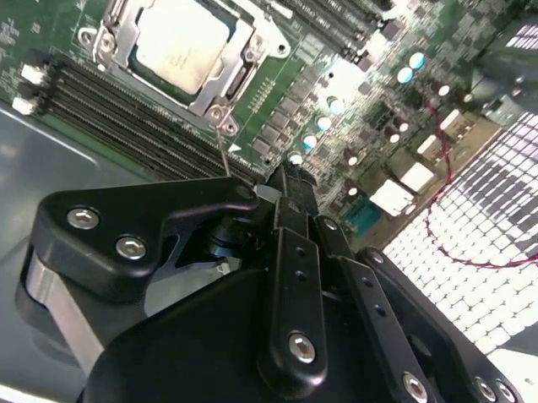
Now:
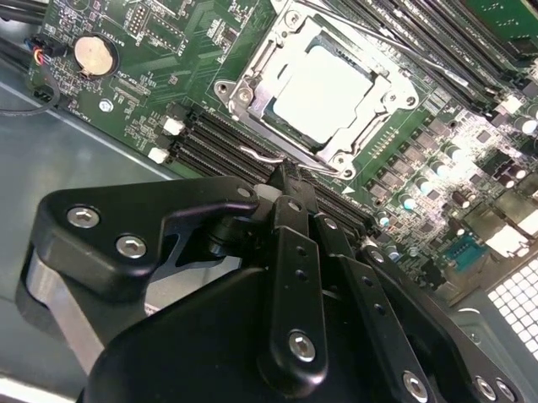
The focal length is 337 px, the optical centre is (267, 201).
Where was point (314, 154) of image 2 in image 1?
[188, 106]
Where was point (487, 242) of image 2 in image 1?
[371, 198]
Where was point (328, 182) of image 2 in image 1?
[211, 138]
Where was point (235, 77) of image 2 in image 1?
[96, 24]
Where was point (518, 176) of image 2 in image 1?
[401, 129]
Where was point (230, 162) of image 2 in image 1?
[107, 117]
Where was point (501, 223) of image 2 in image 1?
[384, 178]
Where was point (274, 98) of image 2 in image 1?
[136, 45]
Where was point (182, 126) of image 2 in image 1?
[42, 74]
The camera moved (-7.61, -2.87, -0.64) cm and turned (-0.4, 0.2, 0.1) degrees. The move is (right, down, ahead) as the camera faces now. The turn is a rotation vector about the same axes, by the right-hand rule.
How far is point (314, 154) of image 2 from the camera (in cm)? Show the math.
Match in image 1: (188, 106)
Lens distortion: small
Without the rotation = (188, 106) rotated by (0.4, -0.2, -0.1) degrees = (186, 104)
Parallax in x = 186 - 314 = -128 px
Pixels from centre = 186 - 267 = -81 px
Depth = (focal length × move right - pixels from centre × move ahead) / parallax = (337 × (-7.61) - (-81) × (-0.64)) / (-128) = (-2564.57 - 51.84) / (-128) = -2616.41 / (-128) = 20.4 cm
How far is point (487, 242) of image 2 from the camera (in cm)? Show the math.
Match in image 1: (371, 198)
Lens distortion: small
Without the rotation = (371, 198) rotated by (0.4, -0.2, -0.1) degrees = (370, 195)
Parallax in x = 370 - 487 = -117 px
Pixels from centre = 370 - 267 = 103 px
Depth = (focal length × move right - pixels from centre × move ahead) / parallax = (337 × (-7.61) - 103 × (-0.64)) / (-117) = (-2564.57 - (-65.92)) / (-117) = -2498.65 / (-117) = 21.4 cm
